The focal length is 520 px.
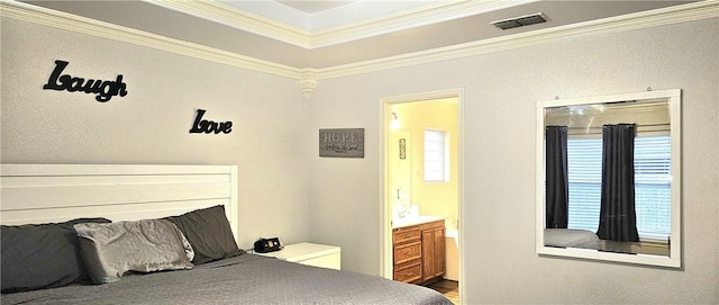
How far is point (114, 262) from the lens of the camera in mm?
2760

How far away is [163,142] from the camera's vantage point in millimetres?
3666

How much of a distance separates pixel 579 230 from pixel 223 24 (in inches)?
104

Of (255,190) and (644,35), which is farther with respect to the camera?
(255,190)

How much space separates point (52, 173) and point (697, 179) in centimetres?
370

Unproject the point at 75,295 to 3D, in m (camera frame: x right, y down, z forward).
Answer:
(-1.35, 0.68, 2.47)

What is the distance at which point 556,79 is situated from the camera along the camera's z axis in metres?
3.44

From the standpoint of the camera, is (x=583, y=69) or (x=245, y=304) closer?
(x=245, y=304)

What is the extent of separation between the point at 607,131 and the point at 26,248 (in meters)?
3.33

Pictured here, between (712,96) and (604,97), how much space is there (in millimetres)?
557

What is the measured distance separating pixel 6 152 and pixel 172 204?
104 cm

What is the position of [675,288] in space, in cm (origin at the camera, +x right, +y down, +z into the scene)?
(184, 79, 302)

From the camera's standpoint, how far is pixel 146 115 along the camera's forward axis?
3.56 m

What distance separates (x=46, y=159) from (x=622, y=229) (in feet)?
11.4

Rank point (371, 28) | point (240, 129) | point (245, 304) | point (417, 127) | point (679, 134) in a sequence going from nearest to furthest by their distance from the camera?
point (245, 304), point (679, 134), point (371, 28), point (240, 129), point (417, 127)

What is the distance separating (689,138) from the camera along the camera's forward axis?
9.77ft

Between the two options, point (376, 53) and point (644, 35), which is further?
point (376, 53)

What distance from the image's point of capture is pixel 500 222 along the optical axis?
3676 mm

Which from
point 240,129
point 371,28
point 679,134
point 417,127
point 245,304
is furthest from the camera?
point 417,127

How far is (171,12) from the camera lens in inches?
120

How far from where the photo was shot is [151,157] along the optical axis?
3.58 meters

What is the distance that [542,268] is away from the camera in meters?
3.49

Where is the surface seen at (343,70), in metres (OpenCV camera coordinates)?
(-0.14, -0.72, 4.55)
